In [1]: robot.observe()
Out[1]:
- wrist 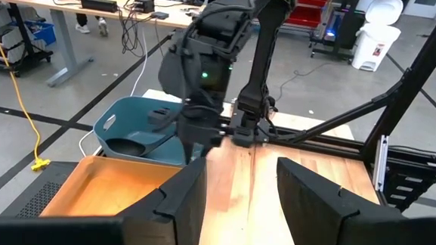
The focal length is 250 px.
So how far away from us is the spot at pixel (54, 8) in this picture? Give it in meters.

around 1.96 metres

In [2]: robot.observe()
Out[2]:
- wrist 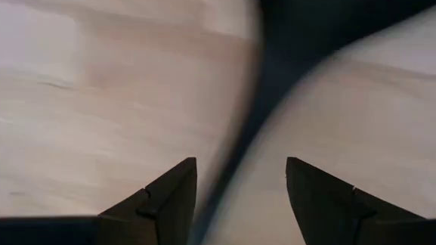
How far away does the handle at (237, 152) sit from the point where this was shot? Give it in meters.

around 0.16 metres

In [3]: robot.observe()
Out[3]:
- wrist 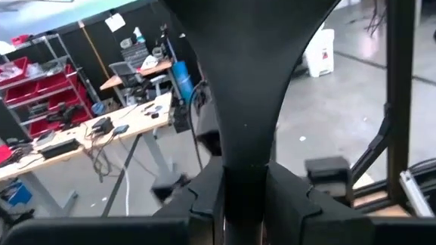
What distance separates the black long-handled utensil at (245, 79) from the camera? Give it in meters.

around 0.08 metres

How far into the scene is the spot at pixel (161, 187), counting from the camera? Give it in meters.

around 0.24 metres

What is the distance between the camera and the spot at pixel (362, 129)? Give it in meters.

around 2.37 metres

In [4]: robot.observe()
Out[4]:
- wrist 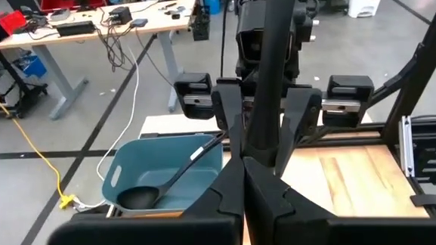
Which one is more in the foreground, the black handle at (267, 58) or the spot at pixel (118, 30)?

the black handle at (267, 58)

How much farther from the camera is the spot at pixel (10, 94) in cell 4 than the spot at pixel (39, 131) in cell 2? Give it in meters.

2.25 metres

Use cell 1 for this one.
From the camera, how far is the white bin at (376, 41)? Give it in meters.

around 3.32 metres

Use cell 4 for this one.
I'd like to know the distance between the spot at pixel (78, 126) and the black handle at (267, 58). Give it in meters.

around 2.62 metres

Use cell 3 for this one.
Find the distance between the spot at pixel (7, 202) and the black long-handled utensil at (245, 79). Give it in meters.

around 3.47 metres

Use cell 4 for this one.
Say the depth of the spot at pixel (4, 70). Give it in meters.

around 2.43 metres

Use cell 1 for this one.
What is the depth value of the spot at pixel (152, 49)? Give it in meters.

around 3.43 metres

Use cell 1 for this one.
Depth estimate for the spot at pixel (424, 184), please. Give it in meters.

around 0.73 metres

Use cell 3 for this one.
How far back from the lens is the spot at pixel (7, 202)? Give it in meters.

around 2.58 metres

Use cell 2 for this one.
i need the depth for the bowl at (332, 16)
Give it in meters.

around 0.13 metres

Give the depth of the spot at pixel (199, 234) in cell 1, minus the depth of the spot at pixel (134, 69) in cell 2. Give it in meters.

-0.07 metres

